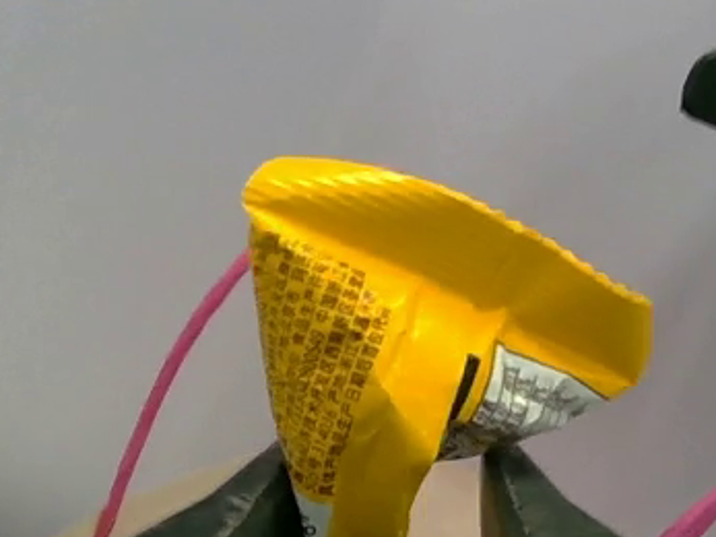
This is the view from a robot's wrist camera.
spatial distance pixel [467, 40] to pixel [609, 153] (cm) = 9
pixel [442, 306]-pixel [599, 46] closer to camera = pixel [442, 306]
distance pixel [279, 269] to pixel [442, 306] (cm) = 2
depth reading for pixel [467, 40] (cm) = 42
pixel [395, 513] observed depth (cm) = 11
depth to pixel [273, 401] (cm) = 12
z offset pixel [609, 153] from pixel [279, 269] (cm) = 30
